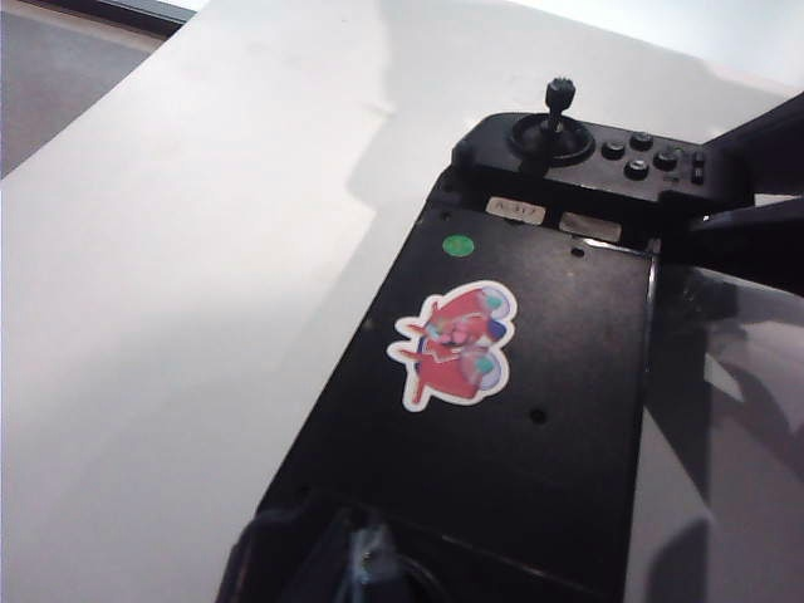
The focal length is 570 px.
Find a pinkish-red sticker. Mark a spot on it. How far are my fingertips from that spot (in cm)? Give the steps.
Where the fingertips would meet: at (357, 531), depth ≈ 9.5 cm
Pinkish-red sticker: at (455, 346), depth ≈ 16.1 cm
Forward = object depth - fingertip depth = 16.1 - 9.5 = 6.6 cm
Right of the fingertips ≈ 2.1 cm
Down from the fingertips ≈ -2.6 cm
Distance = √(forward² + right² + down²) = √(6.6² + 2.1² + (-2.6)²) = 7.4 cm
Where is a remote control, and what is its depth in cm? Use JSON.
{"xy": [501, 416], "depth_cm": 14.7}
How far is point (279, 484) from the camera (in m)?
0.13
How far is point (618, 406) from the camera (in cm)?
15.2
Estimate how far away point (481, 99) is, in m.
0.30
